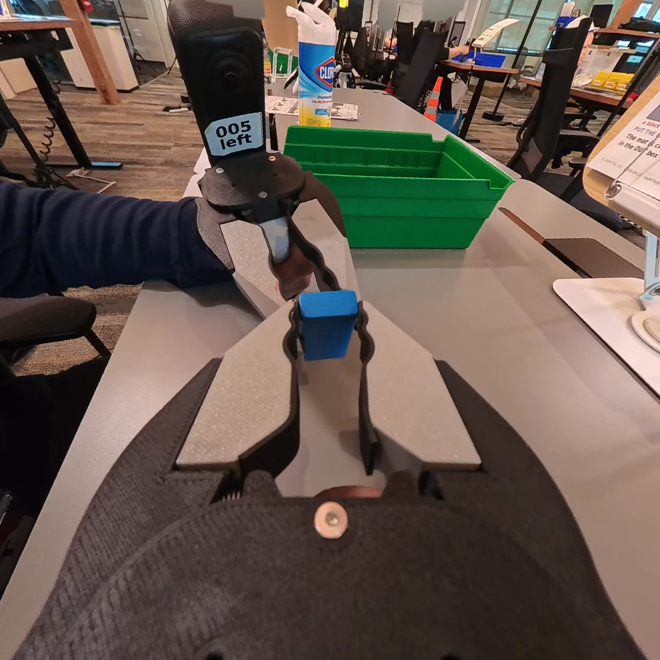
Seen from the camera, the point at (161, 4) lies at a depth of 4.453 metres.
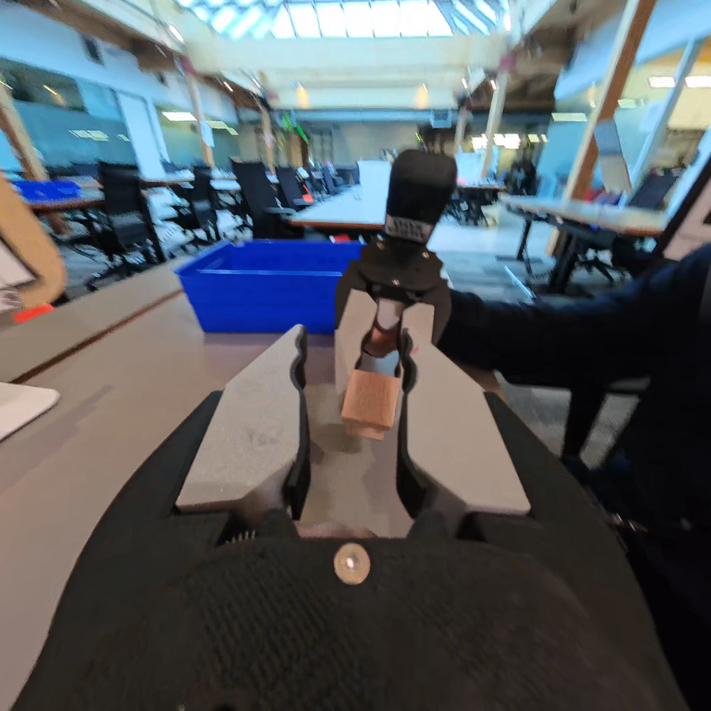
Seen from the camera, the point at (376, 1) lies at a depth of 4.864 metres.
